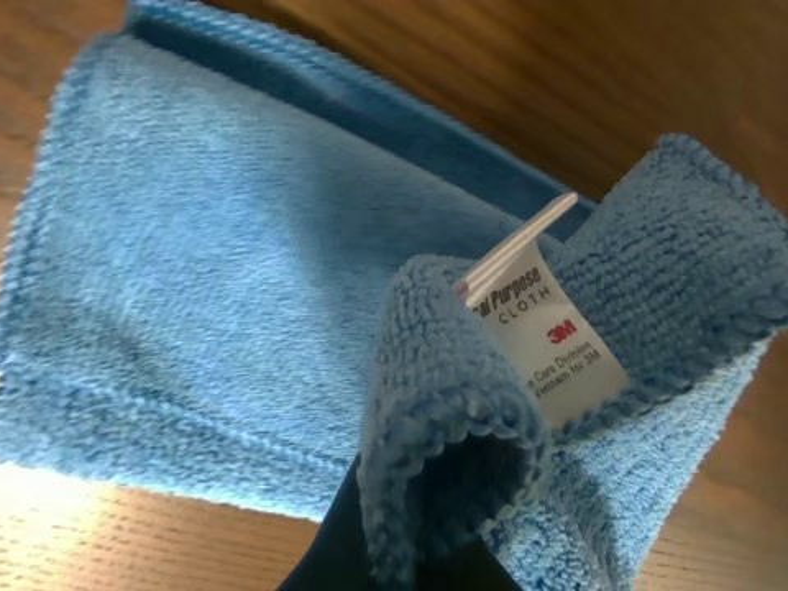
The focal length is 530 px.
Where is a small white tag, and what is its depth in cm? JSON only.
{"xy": [567, 366], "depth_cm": 9.8}
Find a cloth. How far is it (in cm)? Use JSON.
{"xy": [265, 210], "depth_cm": 11.9}
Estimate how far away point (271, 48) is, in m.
0.114
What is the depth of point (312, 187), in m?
0.120
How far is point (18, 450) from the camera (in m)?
0.123
